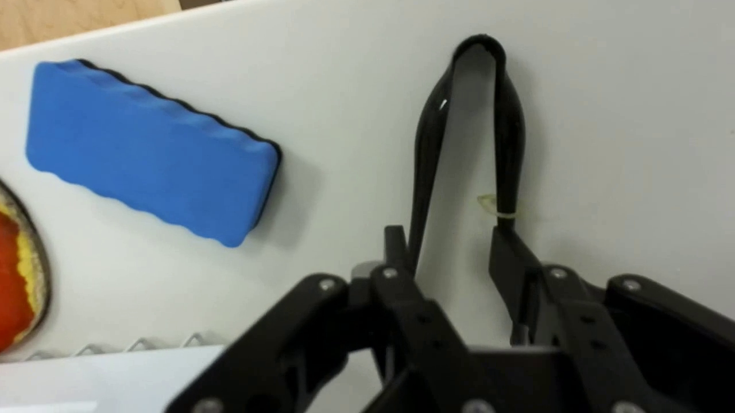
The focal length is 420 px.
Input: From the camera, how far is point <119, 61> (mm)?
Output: 192
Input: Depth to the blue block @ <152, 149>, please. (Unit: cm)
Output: 18.8
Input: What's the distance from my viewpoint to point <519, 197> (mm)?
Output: 203
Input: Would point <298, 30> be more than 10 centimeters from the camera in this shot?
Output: yes
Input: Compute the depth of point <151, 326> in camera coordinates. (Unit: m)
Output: 0.253
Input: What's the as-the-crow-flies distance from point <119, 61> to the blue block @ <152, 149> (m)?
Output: 0.045
